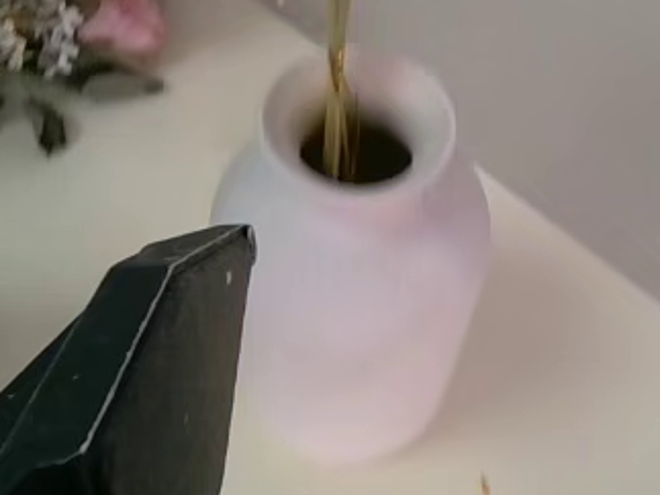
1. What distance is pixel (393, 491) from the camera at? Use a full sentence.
Looking through the camera, pixel (393, 491) is about 11.2 in away.
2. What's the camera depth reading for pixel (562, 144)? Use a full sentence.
The z-distance from the camera to pixel (562, 144) is 14.5 in.
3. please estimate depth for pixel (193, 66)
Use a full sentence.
Looking through the camera, pixel (193, 66) is about 15.1 in away.
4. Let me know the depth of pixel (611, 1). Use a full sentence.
The camera is separated from pixel (611, 1) by 16.6 in.
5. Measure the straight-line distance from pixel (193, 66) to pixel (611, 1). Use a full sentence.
Pixel (193, 66) and pixel (611, 1) sit about 9.0 in from each other.
